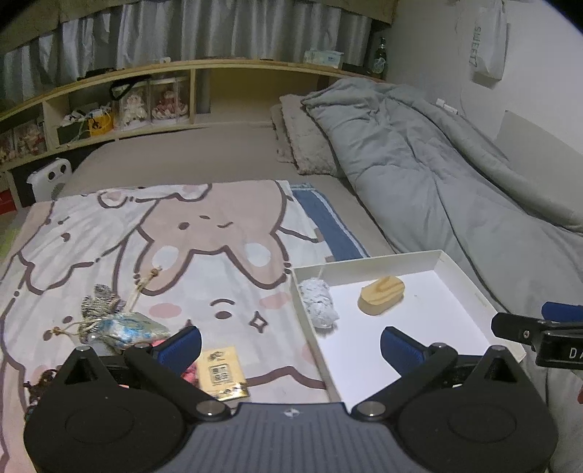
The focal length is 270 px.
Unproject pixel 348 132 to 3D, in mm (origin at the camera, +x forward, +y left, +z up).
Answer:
(707, -163, 386)

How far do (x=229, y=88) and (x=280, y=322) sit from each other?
1219mm

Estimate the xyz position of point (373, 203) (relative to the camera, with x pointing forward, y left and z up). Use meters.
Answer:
(0.632, -0.199, 0.152)

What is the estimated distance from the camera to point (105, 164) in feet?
2.317

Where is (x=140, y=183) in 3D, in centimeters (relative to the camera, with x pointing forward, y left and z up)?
(62.9, 40.8, 22.2)

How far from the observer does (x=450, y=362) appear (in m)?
0.077

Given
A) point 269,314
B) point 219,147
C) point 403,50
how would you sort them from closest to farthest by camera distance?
point 269,314, point 219,147, point 403,50

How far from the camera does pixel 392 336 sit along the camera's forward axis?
0.404 ft

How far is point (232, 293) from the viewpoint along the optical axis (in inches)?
15.93

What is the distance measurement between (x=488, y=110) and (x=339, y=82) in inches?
23.73

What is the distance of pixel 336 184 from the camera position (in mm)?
787

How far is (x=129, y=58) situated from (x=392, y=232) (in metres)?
1.378

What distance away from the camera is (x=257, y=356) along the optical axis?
0.334 metres

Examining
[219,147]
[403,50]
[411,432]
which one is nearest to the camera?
[411,432]

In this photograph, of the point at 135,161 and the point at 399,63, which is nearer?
the point at 135,161

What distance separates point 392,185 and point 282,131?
53.3 centimetres

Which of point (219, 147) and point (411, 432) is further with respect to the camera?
point (219, 147)

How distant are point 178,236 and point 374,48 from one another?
144.3 cm

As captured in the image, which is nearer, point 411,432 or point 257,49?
point 411,432

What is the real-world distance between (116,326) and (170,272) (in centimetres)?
17.5

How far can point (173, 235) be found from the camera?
483mm

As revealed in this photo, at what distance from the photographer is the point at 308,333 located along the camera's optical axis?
1.113 feet

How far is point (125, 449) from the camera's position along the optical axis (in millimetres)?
40
